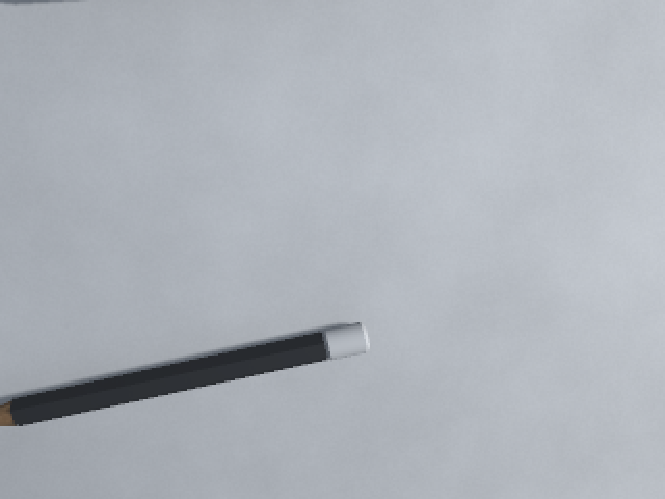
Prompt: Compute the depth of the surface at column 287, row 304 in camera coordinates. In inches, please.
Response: 8 in

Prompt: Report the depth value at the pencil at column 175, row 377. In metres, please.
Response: 0.20 m

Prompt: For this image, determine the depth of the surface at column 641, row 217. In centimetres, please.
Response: 21 cm

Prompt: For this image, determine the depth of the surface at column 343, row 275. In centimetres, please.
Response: 20 cm

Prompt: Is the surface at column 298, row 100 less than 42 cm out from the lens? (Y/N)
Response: Y

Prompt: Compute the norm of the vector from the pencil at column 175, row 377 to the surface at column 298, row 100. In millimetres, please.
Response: 81 mm

